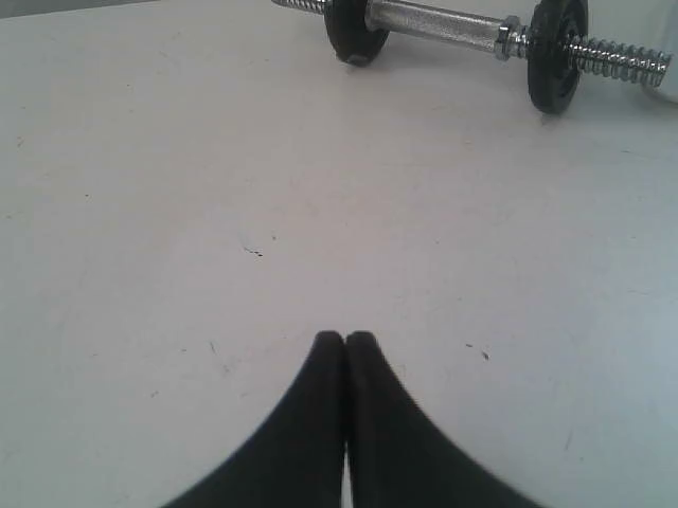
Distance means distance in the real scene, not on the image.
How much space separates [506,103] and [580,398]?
267 mm

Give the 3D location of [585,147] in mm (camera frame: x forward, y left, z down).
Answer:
(381, -180, -60)

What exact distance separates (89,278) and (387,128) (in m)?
0.241

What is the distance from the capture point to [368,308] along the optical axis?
0.933 ft

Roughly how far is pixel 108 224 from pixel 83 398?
0.432 ft

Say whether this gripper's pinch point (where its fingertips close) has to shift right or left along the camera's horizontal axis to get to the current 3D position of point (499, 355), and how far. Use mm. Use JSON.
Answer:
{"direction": "right", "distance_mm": 78}

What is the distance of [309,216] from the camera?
13.56 inches

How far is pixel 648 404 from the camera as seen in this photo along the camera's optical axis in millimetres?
235

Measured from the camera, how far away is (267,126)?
0.433 metres

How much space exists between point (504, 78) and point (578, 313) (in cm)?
25.5

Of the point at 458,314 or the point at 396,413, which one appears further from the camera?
the point at 458,314

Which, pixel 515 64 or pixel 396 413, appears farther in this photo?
pixel 515 64

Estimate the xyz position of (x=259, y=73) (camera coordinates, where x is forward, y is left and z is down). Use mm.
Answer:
(503, 75, -151)

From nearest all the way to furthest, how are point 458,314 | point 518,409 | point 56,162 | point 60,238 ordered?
point 518,409 → point 458,314 → point 60,238 → point 56,162

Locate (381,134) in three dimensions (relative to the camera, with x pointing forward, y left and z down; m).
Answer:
(0.411, -0.036, -0.076)

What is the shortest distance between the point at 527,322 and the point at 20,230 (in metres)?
0.324

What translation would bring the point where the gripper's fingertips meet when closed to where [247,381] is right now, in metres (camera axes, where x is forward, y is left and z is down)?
(0.136, 0.045, 0.042)

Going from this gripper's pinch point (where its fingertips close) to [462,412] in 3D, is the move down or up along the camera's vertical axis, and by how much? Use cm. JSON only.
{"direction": "down", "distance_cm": 5.0}

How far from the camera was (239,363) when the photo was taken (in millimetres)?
263

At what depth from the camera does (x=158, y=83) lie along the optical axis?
1.647 ft

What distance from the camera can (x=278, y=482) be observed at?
0.064 meters

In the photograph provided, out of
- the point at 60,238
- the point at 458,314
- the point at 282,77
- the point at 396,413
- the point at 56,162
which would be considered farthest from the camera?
the point at 282,77

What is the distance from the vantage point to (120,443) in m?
0.237

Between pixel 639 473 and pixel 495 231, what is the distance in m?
0.150

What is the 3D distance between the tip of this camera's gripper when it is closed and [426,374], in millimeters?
144

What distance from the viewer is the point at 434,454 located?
0.232ft

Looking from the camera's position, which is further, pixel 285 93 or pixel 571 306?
pixel 285 93
